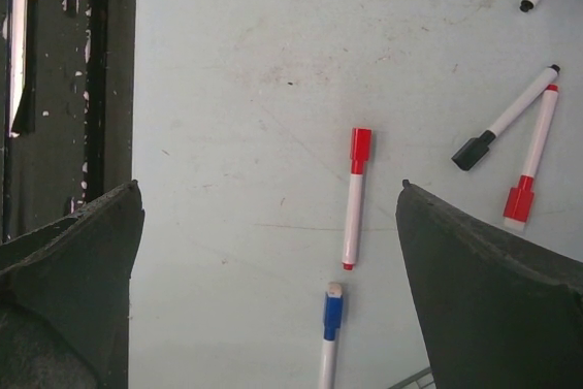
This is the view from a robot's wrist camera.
### If a spotlight sweeping sideways lit the black-capped white marker at (474, 149) first and then the red-capped marker at (361, 135), which way was it moving, right or left?
[1] left
[2] right
1

### Hauling the black-capped white marker at (474, 149) over to the red-capped marker at (361, 135), which side of the black-capped white marker at (474, 149) is the trailing side, left or right?
[1] left
[2] right
2

